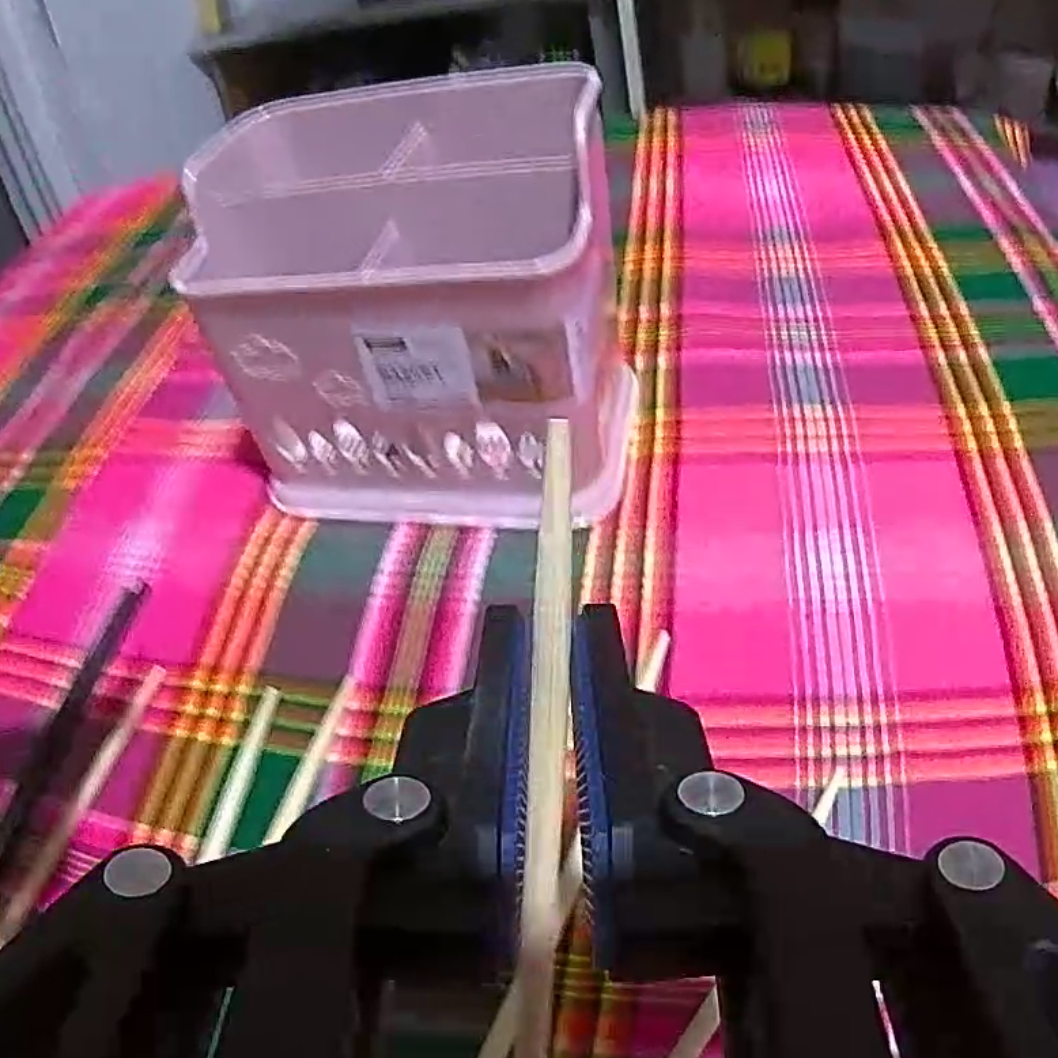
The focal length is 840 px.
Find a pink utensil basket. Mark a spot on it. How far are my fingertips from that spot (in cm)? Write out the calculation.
Where the fingertips would meet: pixel (548, 653), depth ≈ 12.9 cm
Pink utensil basket: pixel (429, 378), depth ≈ 27.5 cm
Forward = object depth - fingertip depth = 27.5 - 12.9 = 14.6 cm
Right of the fingertips ≈ -3.8 cm
Down from the fingertips ≈ -5.1 cm
Distance = sqrt(forward^2 + right^2 + down^2) = sqrt(14.6^2 + (-3.8)^2 + (-5.1)^2) = 15.9 cm
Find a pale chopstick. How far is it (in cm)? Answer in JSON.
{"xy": [150, 686], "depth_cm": 27.6}
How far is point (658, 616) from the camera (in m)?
0.270
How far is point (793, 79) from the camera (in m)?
1.383
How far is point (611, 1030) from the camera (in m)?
0.173
